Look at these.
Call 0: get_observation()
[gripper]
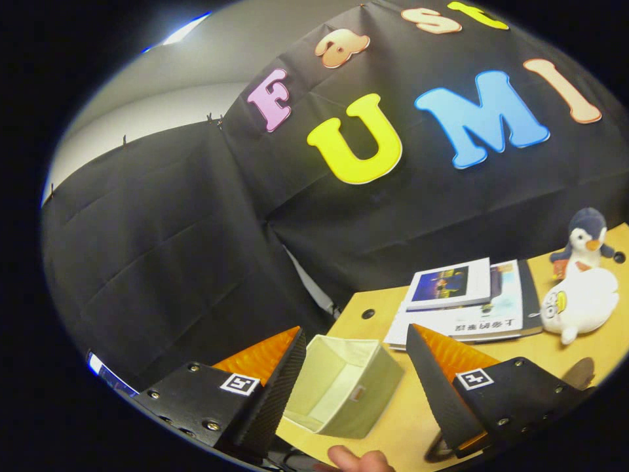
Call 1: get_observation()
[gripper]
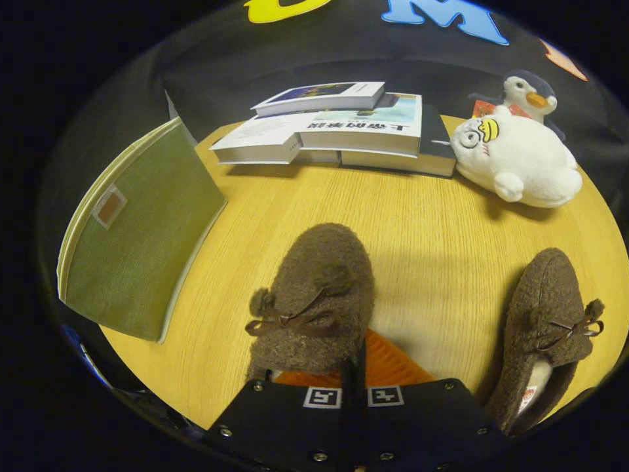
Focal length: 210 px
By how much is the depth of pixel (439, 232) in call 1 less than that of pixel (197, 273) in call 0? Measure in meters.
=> 0.697 m
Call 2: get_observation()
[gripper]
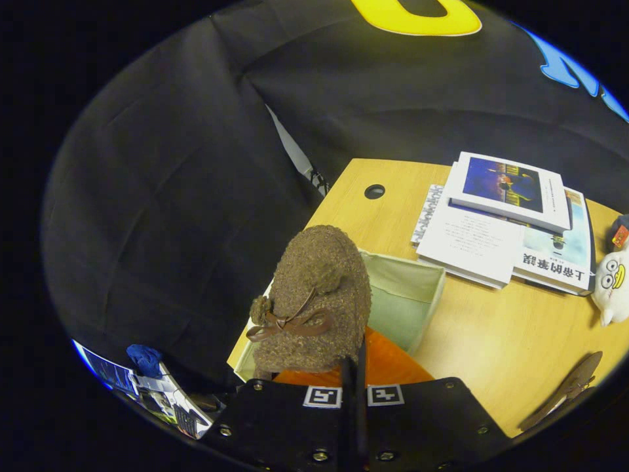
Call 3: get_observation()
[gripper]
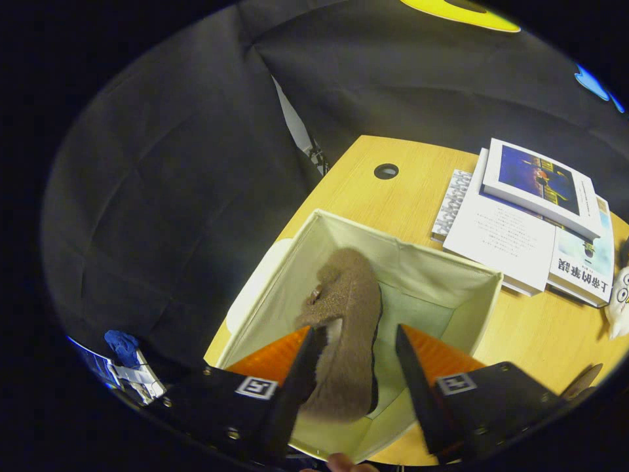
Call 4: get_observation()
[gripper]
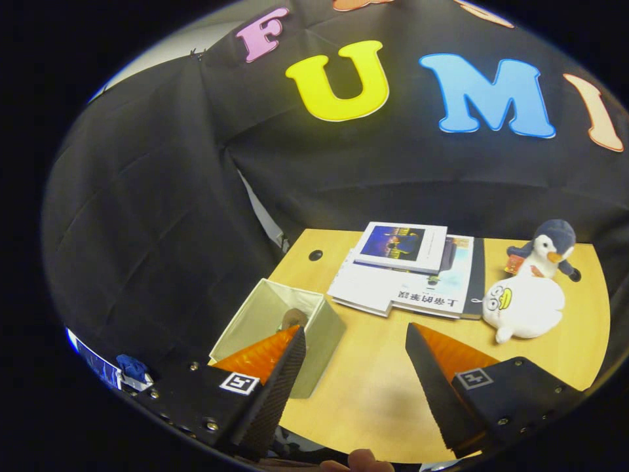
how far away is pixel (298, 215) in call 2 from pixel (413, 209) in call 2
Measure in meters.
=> 0.681 m
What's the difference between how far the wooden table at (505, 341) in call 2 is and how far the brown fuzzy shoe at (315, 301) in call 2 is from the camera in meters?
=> 0.090 m
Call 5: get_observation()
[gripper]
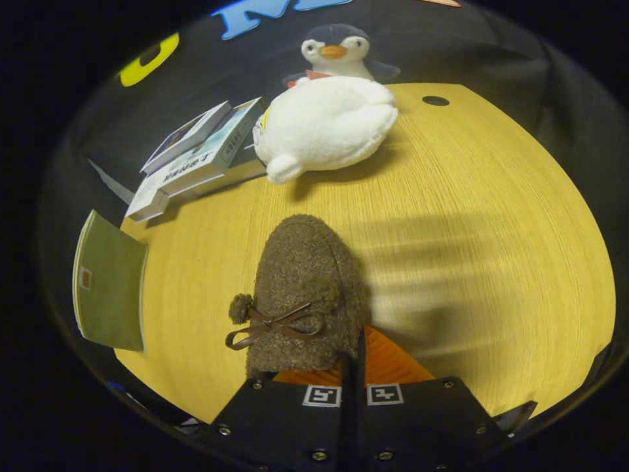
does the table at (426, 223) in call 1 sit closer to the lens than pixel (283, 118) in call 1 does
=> Yes
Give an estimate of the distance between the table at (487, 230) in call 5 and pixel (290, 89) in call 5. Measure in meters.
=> 0.305 m
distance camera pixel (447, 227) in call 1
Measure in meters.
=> 0.202 m
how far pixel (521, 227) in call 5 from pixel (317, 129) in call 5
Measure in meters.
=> 0.257 m
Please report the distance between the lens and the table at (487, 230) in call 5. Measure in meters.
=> 0.172 m
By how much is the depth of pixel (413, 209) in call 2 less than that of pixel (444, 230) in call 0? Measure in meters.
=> 0.160 m
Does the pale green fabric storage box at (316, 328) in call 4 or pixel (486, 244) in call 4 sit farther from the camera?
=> Pixel (486, 244) in call 4
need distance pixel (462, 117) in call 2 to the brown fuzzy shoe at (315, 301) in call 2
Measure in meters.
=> 0.594 m
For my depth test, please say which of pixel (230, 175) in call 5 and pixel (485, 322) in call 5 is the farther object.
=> Pixel (230, 175) in call 5
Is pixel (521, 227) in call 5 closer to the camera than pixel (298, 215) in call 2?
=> Yes
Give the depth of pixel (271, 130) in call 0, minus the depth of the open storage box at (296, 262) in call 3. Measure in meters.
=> 0.695 m
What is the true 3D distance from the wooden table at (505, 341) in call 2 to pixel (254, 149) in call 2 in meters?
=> 1.013 m
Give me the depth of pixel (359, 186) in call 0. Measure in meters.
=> 0.763 m
